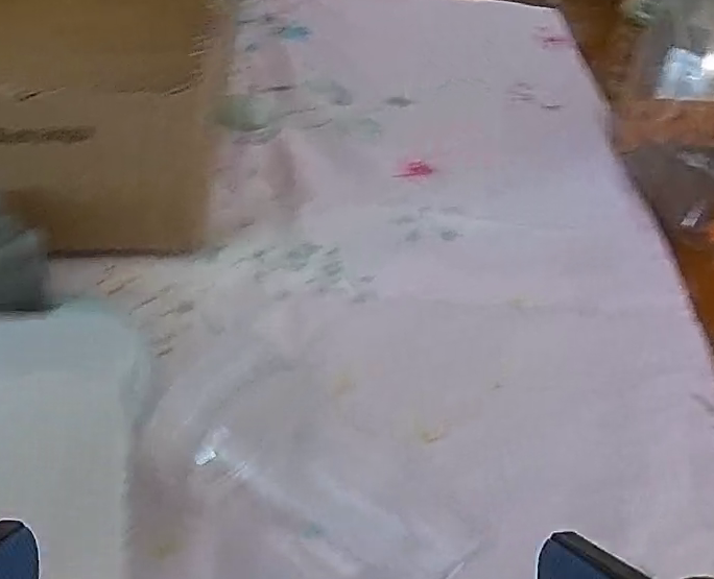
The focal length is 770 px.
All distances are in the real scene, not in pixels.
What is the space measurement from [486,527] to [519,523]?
0.44 inches

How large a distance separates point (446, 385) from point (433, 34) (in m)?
0.248

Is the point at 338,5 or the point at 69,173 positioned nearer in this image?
the point at 69,173

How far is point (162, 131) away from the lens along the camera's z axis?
0.250 metres

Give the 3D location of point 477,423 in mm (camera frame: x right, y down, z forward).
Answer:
(41, 45, 260)

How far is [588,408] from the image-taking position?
27.0cm

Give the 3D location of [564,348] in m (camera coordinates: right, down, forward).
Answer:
(0.079, 0.022, 0.287)

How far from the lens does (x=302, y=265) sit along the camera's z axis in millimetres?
300

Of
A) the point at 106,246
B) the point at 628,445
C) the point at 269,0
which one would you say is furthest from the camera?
the point at 269,0

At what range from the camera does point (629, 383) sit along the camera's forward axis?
28.0cm

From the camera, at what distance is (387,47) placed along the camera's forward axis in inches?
16.63

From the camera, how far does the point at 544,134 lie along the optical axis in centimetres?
38.2

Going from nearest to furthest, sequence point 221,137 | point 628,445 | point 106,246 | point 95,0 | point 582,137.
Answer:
1. point 628,445
2. point 106,246
3. point 221,137
4. point 582,137
5. point 95,0

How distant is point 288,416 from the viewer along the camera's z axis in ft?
0.832

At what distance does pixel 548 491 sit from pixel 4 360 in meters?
0.173

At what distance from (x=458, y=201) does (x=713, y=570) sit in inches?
7.29

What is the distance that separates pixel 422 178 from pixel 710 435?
165mm

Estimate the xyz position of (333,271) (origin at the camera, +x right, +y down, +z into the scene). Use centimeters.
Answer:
(-0.9, -0.7, 30.0)

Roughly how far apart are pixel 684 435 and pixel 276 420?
0.489 ft

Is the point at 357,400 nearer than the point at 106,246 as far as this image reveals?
Yes

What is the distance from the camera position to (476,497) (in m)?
0.241

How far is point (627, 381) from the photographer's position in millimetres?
280
